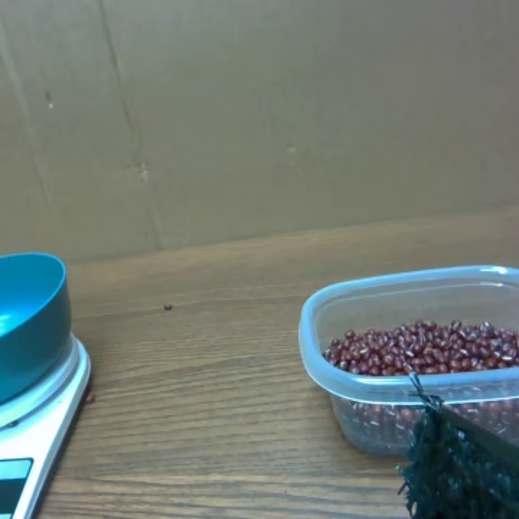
<question>If the fingertips moved straight toward the blue bowl at (x=0, y=296) and could travel 30 centimetres, would they fall short of it? Yes or no?</question>
<answer>Yes.</answer>
<question>Should the gripper translate right or left in the image frame to increase separation from the white scale at (x=16, y=433)?</question>
<answer>right</answer>
<question>What vertical direction in the picture is the blue bowl at (x=0, y=296) from the white scale at (x=16, y=433), up or down?</question>
<answer>up</answer>
